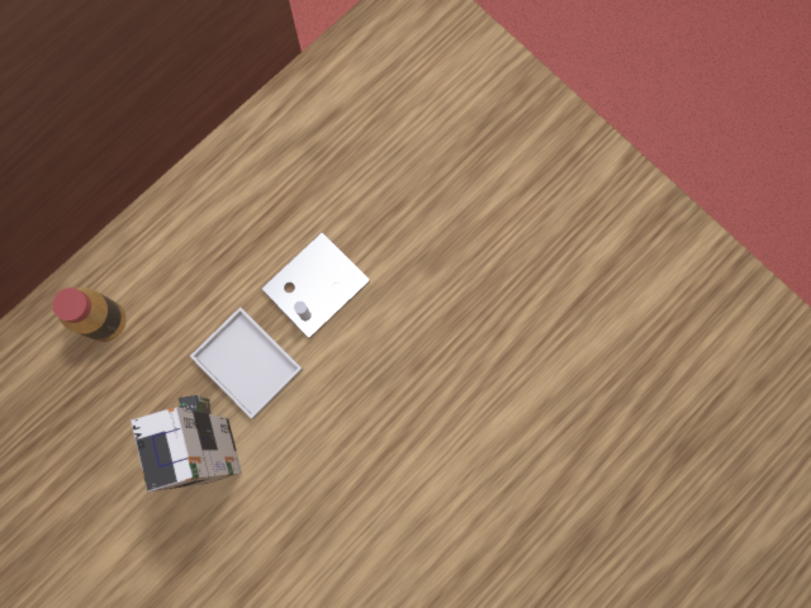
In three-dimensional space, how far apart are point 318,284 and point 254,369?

0.105 m.

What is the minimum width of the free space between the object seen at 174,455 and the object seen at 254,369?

0.017 m.

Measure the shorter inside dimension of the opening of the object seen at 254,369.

0.063 m.

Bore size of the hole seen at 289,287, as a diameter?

0.012 m.

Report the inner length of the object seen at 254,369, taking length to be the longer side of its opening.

0.081 m.

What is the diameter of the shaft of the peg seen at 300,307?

0.012 m.

